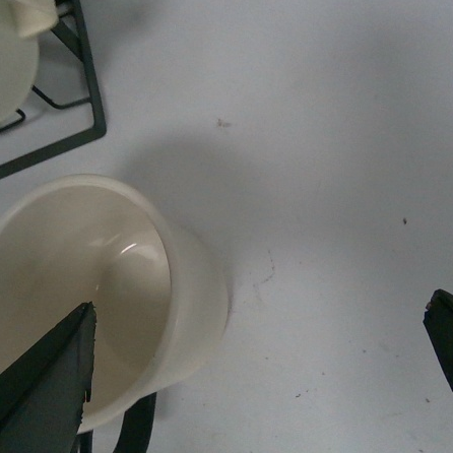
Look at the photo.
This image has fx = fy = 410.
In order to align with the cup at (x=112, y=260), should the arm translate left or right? left
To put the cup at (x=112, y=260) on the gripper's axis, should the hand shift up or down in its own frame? Down
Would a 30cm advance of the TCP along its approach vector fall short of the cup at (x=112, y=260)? No
